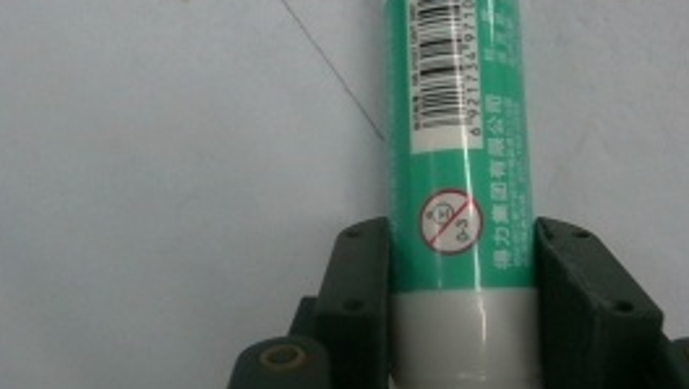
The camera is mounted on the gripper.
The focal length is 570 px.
Q: How far away from the viewer does point column 583, row 137 sit?
A: Looking through the camera, point column 583, row 137 is about 11.3 cm away.
Q: Give me the depth of point column 418, row 30.
A: Point column 418, row 30 lies at roughly 8.7 cm from the camera.
Q: Can the camera see the glue stick right now? Reply YES or NO.
A: YES.
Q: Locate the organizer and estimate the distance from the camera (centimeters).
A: I don't see the organizer anywhere in the frame.
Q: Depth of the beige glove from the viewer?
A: I can't tell, because I don't see any beige glove.
